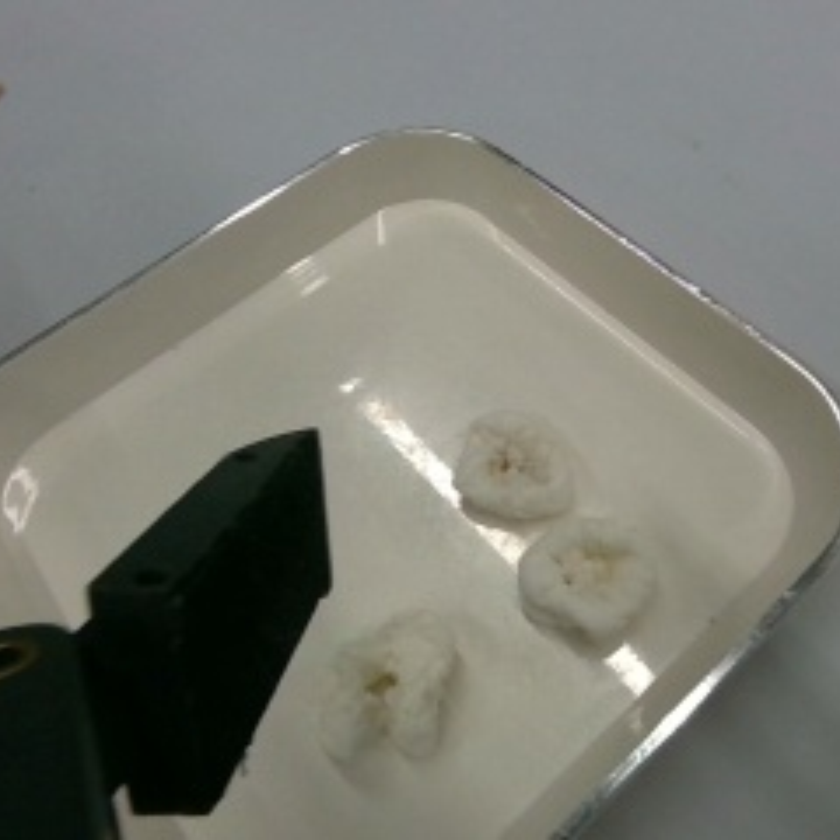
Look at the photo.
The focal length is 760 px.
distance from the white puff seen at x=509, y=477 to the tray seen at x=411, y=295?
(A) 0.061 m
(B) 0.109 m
A

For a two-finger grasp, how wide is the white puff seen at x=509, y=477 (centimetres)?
2.3 cm

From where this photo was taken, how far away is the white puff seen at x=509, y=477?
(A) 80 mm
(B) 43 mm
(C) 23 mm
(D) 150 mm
D

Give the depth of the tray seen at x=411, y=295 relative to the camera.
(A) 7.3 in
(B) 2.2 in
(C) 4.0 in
A

